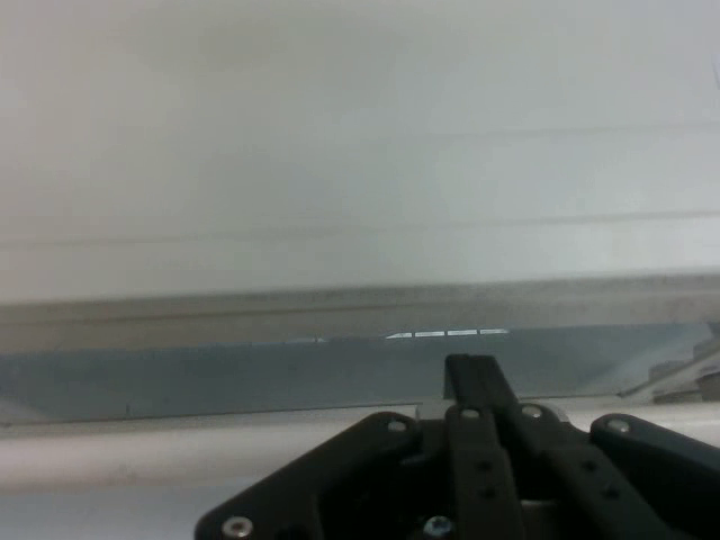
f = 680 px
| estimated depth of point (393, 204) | 9.2 inches. |
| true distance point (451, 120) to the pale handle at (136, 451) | 6.1 inches. |
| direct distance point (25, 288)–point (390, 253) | 4.7 inches. |
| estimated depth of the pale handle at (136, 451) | 8.7 inches. |
